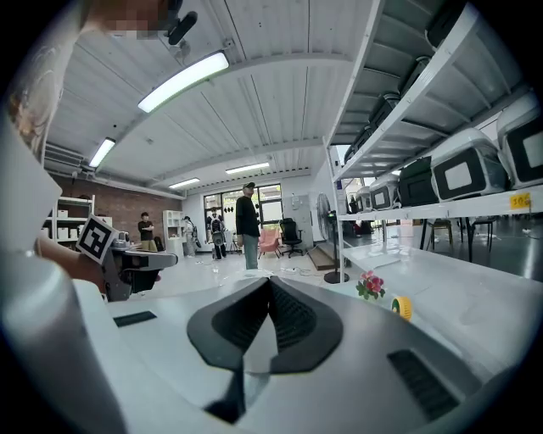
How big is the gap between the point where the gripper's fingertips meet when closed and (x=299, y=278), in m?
2.374

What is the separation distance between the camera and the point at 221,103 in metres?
1.601

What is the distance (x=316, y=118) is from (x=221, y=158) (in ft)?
8.105

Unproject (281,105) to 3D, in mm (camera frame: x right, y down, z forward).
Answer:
(174, -1849, 1787)

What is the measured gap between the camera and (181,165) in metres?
3.180

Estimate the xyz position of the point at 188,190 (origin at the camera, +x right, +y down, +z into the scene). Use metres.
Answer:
(-3.473, -1.006, 4.817)

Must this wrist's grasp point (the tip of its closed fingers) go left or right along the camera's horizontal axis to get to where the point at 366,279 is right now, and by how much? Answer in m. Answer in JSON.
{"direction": "right", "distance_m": 0.370}

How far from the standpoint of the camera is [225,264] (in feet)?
10.852

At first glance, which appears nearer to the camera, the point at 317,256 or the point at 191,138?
the point at 191,138

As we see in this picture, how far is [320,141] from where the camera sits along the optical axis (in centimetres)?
276.3

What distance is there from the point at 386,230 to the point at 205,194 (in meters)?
5.436

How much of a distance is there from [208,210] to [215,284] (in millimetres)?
3282

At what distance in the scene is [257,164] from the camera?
123.67 inches

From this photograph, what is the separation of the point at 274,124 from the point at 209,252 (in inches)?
185.30

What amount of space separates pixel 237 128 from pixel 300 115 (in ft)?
4.112

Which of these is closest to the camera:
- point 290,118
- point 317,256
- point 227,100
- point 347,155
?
point 347,155

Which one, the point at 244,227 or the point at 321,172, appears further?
the point at 321,172

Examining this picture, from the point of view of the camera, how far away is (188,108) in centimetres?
151.5

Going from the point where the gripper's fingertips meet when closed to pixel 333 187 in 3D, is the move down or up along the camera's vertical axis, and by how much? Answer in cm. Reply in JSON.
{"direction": "up", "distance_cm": 35.0}

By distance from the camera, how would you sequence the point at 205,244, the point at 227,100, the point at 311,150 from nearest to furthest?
1. the point at 227,100
2. the point at 311,150
3. the point at 205,244

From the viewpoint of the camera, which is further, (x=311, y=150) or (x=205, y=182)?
(x=205, y=182)

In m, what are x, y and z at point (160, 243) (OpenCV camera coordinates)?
(-4.043, 1.090, 3.774)

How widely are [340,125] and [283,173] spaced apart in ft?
12.130

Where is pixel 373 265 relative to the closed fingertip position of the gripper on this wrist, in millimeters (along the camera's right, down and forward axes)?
(735, 314, 620)

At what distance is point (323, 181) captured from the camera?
4.293 meters

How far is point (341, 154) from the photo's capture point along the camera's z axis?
442.3cm

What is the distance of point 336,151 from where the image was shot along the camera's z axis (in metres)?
4.520
